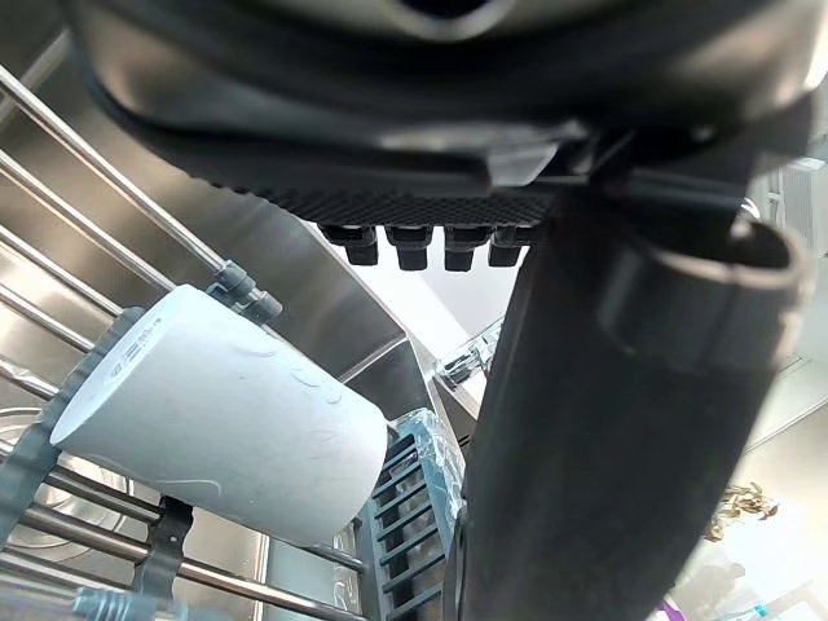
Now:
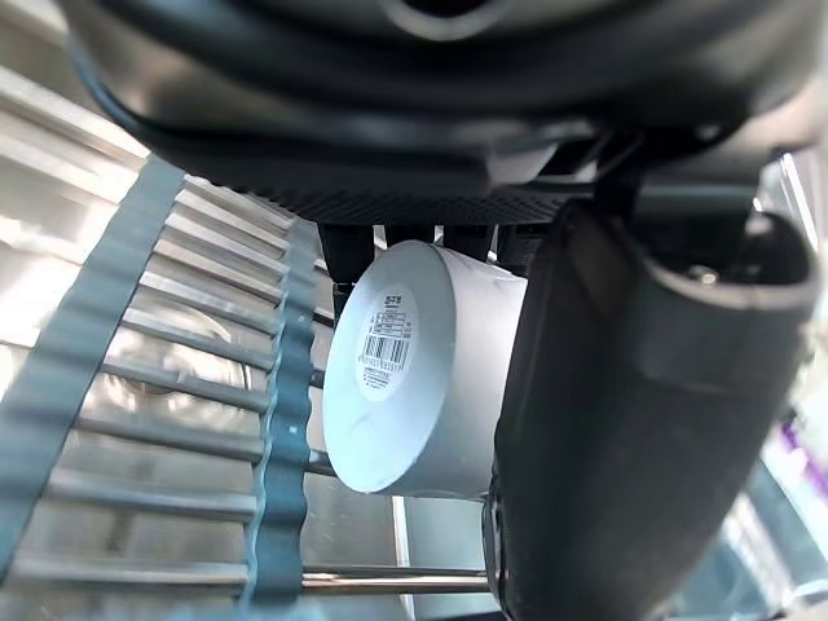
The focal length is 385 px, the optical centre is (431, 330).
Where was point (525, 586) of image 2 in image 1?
on the gripper
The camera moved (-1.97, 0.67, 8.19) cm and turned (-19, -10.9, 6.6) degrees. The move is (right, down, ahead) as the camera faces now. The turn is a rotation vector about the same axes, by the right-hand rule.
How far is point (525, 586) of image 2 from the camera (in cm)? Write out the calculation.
Same point in image 1: it moves with the camera, so can't triangulate
Estimated depth ≈ 6.5 cm
